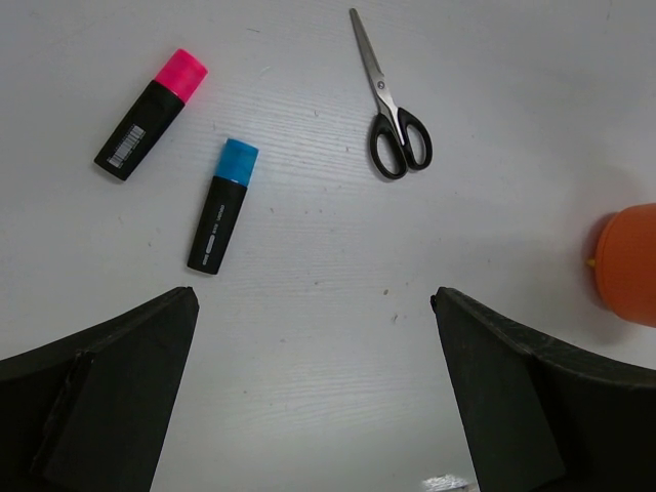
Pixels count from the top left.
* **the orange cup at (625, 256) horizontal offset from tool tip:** right: 32.9 centimeters
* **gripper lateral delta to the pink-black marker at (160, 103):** left: 11.6 centimeters
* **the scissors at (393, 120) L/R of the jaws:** right
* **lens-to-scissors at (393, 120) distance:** 37.1 centimeters
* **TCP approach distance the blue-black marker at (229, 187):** 14.8 centimeters
